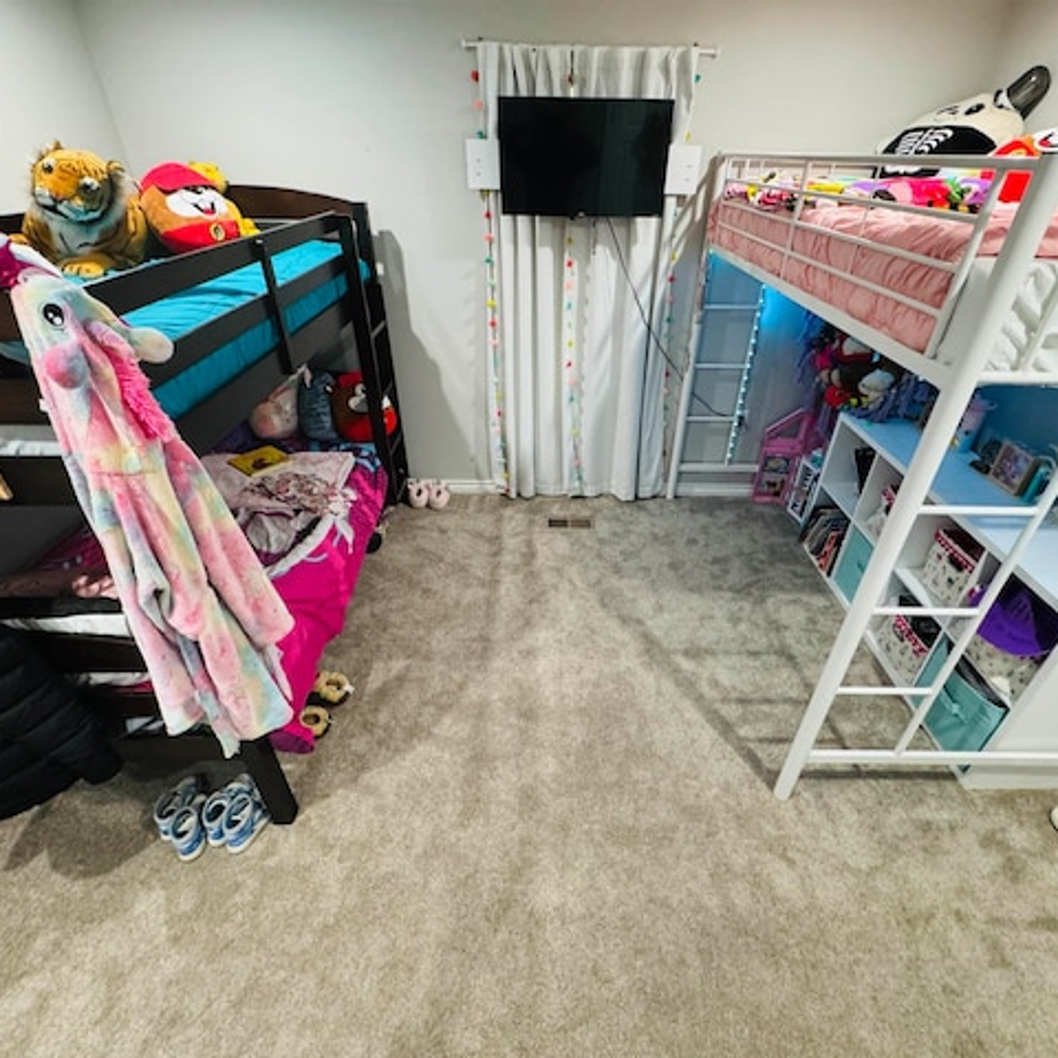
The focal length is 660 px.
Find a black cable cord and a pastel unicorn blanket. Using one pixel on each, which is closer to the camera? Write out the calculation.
Black cable cord: at (653, 331), depth ≈ 267.8 cm
Pastel unicorn blanket: at (157, 521), depth ≈ 113.7 cm
Comparison: 113.7 < 267.8
Closer to the camera: pastel unicorn blanket
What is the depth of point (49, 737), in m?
1.34
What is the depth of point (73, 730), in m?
1.37
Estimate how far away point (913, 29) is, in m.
2.17
